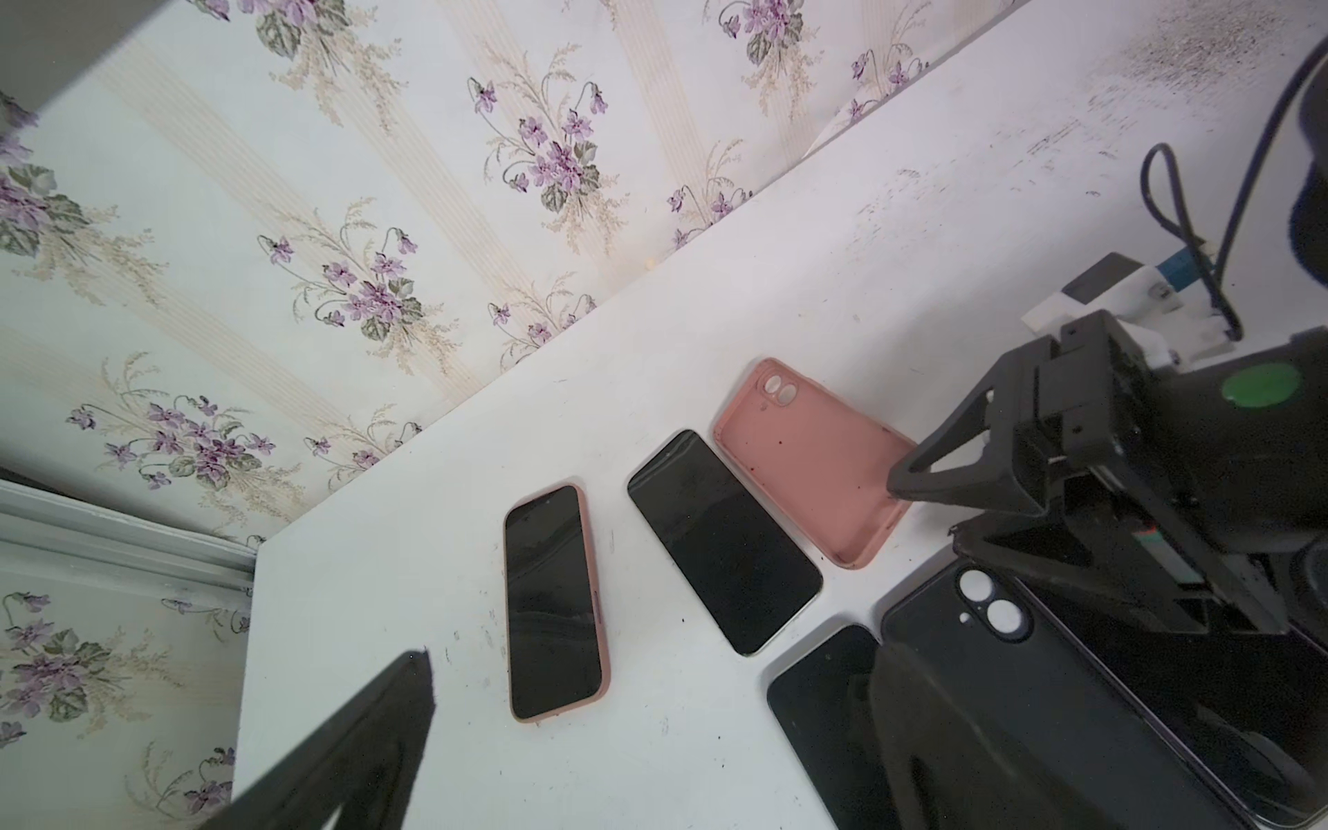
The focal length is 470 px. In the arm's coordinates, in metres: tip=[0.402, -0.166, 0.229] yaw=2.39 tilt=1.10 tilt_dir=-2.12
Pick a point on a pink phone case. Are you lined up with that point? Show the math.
Pink phone case: at (810, 461)
Going straight down, the gripper lands at: (800, 717)
Offset right in the image: about 0.032 m
Offset up in the image: about 0.143 m
Image right, in the arm's axes = (cos(yaw), sin(yaw)) = (cos(2.39), sin(2.39)) = (-0.731, 0.683)
Image up, in the arm's axes = (-sin(yaw), cos(yaw)) = (-0.683, -0.731)
Move = offset right * image right + offset up * image up = 0.032 * (-0.731, 0.683) + 0.143 * (-0.683, -0.731) = (-0.121, -0.083) m
Goal = tip + move = (0.402, -0.166) + (-0.121, -0.083) = (0.281, -0.249) m
Distance to move = sqrt((-0.121)^2 + (-0.083)^2) = 0.147 m
Lined up (within 0.02 m)? 0.147 >= 0.02, so no
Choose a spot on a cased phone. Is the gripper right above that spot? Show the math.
Cased phone: at (555, 600)
Going straight down, the gripper lands at: (800, 717)
Offset right in the image: about -0.165 m
Offset up in the image: about 0.072 m
Image right, in the arm's axes = (cos(yaw), sin(yaw)) = (cos(2.39), sin(2.39)) = (-0.731, 0.683)
Image up, in the arm's axes = (-sin(yaw), cos(yaw)) = (-0.683, -0.731)
Move = offset right * image right + offset up * image up = -0.165 * (-0.731, 0.683) + 0.072 * (-0.683, -0.731) = (0.071, -0.165) m
Goal = tip + move = (0.402, -0.166) + (0.071, -0.165) = (0.473, -0.331) m
Distance to move = sqrt(0.071^2 + (-0.165)^2) = 0.180 m
Lined up (within 0.02 m)? 0.180 >= 0.02, so no
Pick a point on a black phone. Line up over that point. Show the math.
Black phone: at (721, 537)
Going straight down, the gripper lands at: (800, 717)
Offset right in the image: about -0.036 m
Offset up in the image: about 0.100 m
Image right, in the arm's axes = (cos(yaw), sin(yaw)) = (cos(2.39), sin(2.39)) = (-0.731, 0.683)
Image up, in the arm's axes = (-sin(yaw), cos(yaw)) = (-0.683, -0.731)
Move = offset right * image right + offset up * image up = -0.036 * (-0.731, 0.683) + 0.100 * (-0.683, -0.731) = (-0.042, -0.098) m
Goal = tip + move = (0.402, -0.166) + (-0.042, -0.098) = (0.360, -0.264) m
Distance to move = sqrt((-0.042)^2 + (-0.098)^2) = 0.107 m
Lined up before the move (within 0.02 m)? 0.107 >= 0.02, so no
